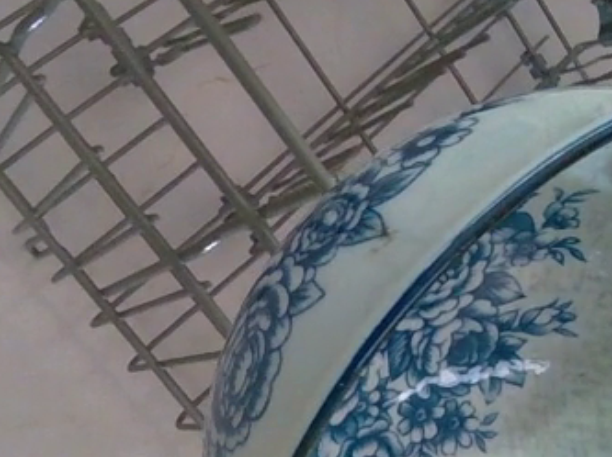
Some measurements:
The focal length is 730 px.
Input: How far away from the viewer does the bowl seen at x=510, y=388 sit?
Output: 15.7 cm from the camera.
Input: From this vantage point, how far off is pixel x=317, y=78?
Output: 49.2 cm, roughly.
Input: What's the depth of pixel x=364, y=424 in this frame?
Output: About 14.6 cm from the camera.
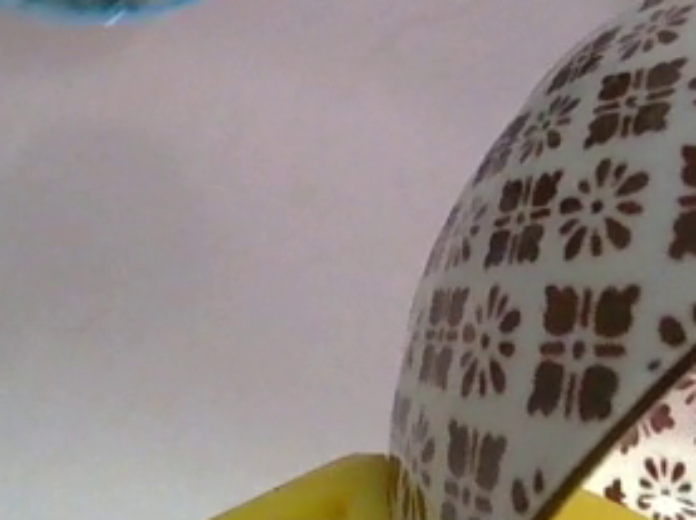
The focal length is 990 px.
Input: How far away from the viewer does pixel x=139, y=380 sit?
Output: 28.9 cm from the camera.
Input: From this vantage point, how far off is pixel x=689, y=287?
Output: 5.6 cm, roughly.
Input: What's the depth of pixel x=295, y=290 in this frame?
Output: About 30.6 cm from the camera.
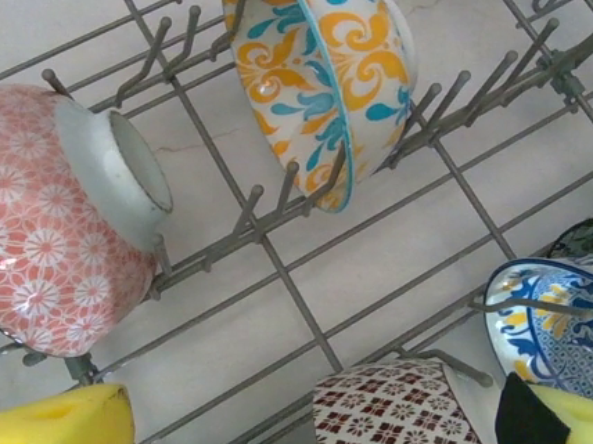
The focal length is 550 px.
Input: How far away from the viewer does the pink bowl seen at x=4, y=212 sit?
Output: 17.2 cm from the camera.
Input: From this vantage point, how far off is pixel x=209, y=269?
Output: 27.8 cm, roughly.
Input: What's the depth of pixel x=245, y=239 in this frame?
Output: About 28.9 cm from the camera.
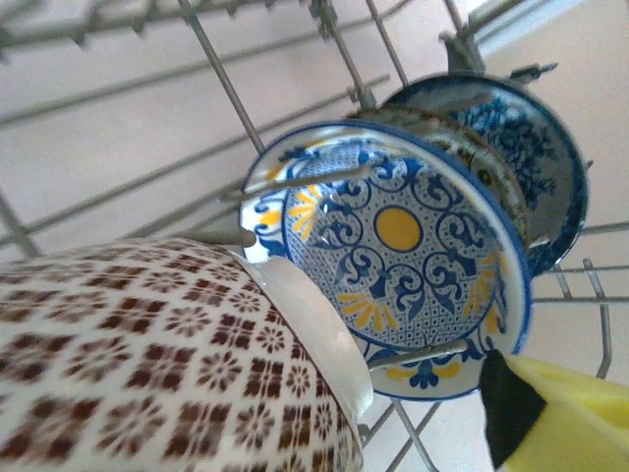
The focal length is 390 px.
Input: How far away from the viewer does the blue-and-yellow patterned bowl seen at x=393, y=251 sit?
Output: 19.1 cm from the camera.
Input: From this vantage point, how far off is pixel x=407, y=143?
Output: 12.6 cm, roughly.
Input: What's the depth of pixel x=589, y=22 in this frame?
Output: About 37.3 cm from the camera.
